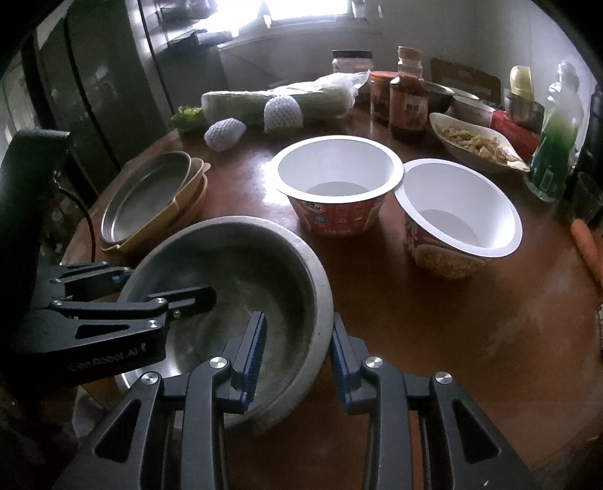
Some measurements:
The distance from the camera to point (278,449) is 10 cm.
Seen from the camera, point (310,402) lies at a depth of 12 cm.
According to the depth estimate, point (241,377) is 8 cm from the camera.
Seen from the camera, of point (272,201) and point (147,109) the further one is point (147,109).
